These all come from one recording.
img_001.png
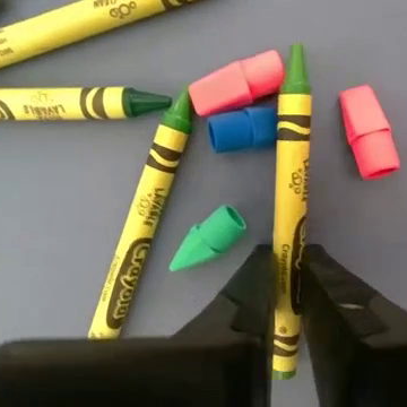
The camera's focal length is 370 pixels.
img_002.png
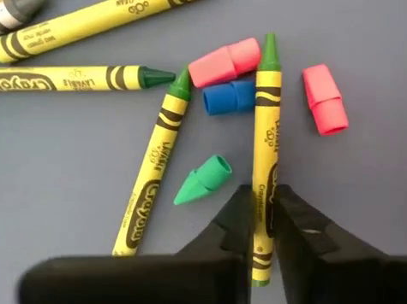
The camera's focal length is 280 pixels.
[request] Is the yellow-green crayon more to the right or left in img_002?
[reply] right
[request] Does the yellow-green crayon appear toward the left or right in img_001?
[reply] right
